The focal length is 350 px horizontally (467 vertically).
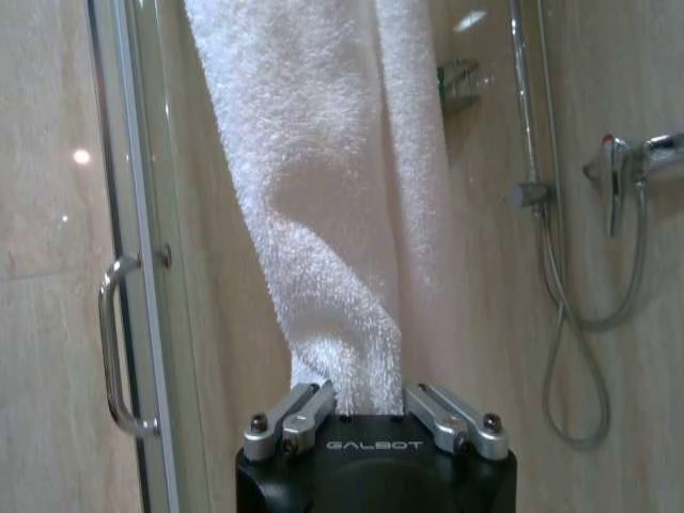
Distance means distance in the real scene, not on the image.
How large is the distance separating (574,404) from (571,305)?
17.0 cm

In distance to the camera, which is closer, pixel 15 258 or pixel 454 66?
pixel 15 258

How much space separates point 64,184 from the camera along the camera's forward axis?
72.7 cm

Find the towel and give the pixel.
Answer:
(331, 213)

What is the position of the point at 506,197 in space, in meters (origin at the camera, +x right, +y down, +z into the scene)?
(0.419, -0.130, 0.907)

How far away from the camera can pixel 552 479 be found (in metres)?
0.84

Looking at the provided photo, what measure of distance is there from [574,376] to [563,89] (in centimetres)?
48.1

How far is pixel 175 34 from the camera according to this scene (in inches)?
32.42

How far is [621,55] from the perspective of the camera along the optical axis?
2.174ft

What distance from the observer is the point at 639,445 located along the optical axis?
68.2 centimetres

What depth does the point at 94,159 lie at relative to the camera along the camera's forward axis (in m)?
0.75

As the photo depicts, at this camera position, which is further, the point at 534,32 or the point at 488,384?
the point at 488,384

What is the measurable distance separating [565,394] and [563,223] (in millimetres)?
297

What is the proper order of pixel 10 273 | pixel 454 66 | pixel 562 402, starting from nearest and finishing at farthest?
pixel 10 273
pixel 562 402
pixel 454 66

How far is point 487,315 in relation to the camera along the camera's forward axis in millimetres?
983

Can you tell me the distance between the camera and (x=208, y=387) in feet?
2.71

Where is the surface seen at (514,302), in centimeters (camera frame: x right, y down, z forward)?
(44.1, 7.8, 90.6)

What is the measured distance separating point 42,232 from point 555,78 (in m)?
1.12
